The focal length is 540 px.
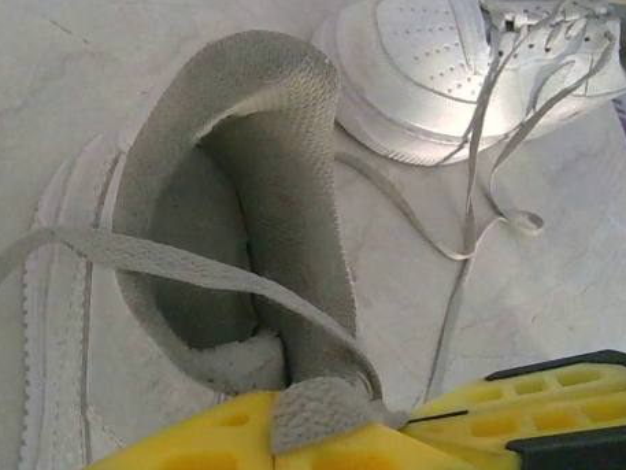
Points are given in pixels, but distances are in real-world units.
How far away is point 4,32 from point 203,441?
0.671 ft

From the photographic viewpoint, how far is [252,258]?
16.9cm

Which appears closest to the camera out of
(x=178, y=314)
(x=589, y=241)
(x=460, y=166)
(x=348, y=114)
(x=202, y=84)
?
(x=202, y=84)

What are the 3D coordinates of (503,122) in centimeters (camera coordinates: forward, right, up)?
(35.3, 12.2, 7.2)

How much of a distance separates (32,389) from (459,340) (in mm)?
240

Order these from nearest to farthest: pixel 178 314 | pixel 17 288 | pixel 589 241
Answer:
pixel 178 314 < pixel 17 288 < pixel 589 241

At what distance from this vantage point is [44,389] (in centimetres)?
18.3

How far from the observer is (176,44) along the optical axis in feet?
0.847

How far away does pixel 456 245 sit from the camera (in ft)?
1.173

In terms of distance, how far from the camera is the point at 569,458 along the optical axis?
4.21 inches

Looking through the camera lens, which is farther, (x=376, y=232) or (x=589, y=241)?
(x=589, y=241)

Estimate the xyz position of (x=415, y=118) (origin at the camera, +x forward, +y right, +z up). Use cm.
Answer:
(31.0, 5.8, 6.7)

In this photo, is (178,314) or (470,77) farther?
(470,77)

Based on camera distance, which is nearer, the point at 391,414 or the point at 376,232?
the point at 391,414

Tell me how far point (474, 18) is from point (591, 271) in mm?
260

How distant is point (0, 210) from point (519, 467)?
18.2 centimetres

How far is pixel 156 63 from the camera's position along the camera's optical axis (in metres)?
0.248

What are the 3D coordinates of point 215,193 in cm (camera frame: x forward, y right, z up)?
(16.4, -3.0, 1.3)

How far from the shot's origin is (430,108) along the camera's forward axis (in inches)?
12.26

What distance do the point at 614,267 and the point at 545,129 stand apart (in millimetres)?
148

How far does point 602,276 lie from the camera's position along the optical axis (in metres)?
0.477

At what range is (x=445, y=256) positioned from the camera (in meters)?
0.347

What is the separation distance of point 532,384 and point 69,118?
0.633 ft
